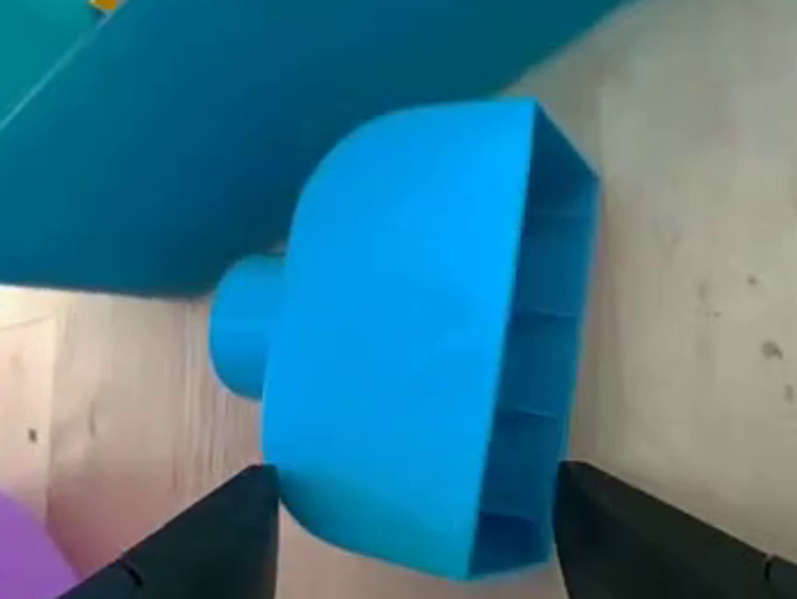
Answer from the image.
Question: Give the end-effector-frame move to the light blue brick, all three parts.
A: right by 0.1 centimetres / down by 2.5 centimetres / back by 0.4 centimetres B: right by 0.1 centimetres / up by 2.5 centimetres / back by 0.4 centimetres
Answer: B

